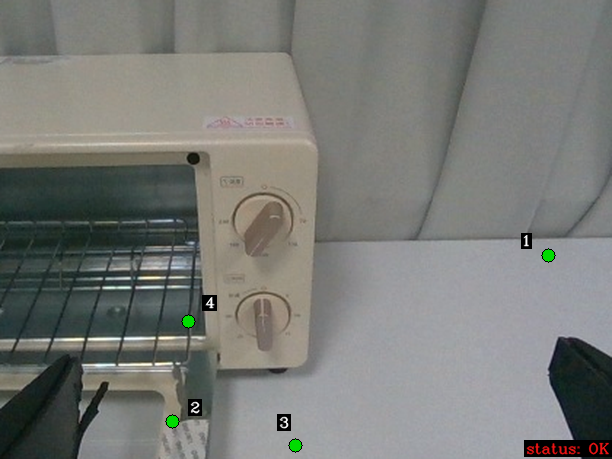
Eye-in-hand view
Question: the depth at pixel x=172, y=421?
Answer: ~15.1 inches

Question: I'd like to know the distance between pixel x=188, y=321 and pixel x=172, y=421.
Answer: ~2.8 inches

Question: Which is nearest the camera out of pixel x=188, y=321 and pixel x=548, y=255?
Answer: Pixel x=188, y=321

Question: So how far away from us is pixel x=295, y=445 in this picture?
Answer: ~15.8 inches

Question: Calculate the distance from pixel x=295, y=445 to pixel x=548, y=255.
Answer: ~14.2 inches

